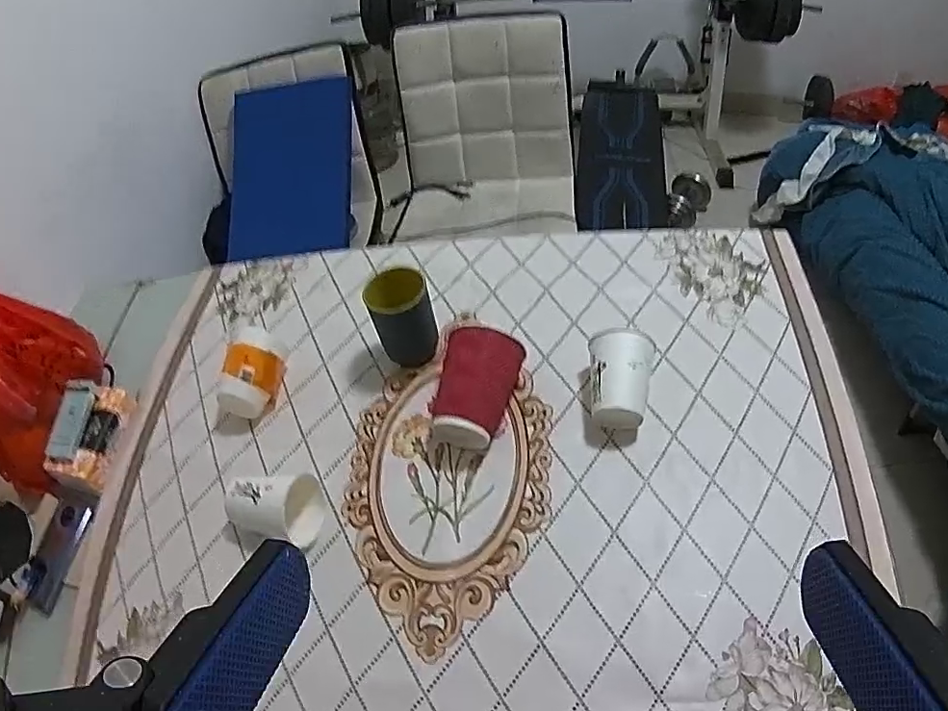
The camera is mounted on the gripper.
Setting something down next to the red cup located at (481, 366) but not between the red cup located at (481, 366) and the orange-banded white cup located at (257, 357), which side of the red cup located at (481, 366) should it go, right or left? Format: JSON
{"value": "right"}
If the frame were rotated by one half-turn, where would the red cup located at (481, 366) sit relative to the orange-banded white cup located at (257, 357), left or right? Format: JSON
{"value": "left"}
